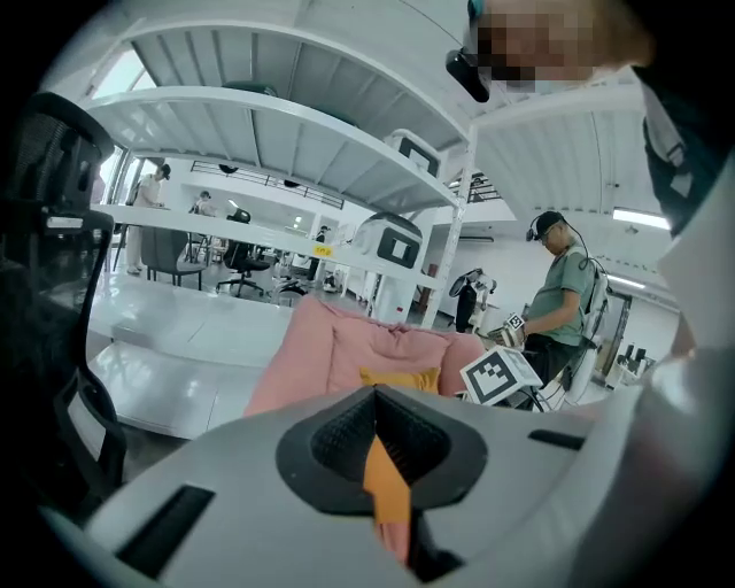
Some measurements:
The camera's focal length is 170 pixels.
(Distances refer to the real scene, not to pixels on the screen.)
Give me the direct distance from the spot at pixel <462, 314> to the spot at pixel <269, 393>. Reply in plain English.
I get 3.14 m.
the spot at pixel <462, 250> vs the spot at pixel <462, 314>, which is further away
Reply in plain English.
The spot at pixel <462, 250>.
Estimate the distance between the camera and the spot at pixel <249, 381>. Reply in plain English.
0.43 m from the camera.
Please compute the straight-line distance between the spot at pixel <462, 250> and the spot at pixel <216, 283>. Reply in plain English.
They're about 5.14 m apart.
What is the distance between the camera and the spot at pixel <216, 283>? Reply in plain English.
About 2.00 m from the camera.
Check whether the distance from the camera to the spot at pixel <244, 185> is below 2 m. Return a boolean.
false
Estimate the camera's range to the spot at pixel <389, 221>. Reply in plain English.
The spot at pixel <389, 221> sits about 0.77 m away.
